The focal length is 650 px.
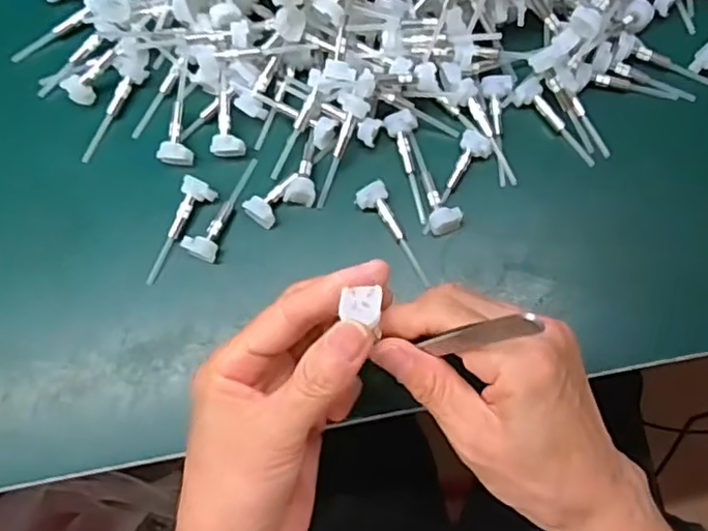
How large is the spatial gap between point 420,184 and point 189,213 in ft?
0.44

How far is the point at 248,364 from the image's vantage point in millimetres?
279

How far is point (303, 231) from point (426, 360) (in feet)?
0.47

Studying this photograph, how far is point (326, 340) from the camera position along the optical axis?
26.2 centimetres

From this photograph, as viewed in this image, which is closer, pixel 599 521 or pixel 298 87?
pixel 599 521

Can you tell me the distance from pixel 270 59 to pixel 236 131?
0.05 m

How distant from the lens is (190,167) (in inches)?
15.85

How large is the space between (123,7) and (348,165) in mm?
157

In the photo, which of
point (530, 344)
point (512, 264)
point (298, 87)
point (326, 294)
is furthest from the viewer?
point (298, 87)

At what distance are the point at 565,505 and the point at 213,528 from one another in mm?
139

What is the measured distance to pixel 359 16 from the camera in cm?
37.9

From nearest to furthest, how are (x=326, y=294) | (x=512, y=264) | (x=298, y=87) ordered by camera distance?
(x=326, y=294) → (x=512, y=264) → (x=298, y=87)

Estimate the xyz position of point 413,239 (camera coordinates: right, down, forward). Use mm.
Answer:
(36, -15, 373)

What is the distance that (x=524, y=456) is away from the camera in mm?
249

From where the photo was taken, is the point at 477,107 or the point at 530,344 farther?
the point at 477,107

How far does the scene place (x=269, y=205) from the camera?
1.251ft

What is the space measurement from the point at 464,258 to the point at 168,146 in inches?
7.17

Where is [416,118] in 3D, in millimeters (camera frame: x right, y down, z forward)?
(39, -88, 387)

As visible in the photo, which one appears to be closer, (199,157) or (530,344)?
(530,344)

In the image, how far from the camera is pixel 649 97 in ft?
1.25

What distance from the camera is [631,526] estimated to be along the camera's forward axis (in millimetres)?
258

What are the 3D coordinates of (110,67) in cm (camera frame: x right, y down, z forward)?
(-14.3, -11.9, 41.1)

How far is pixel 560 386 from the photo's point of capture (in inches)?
9.79
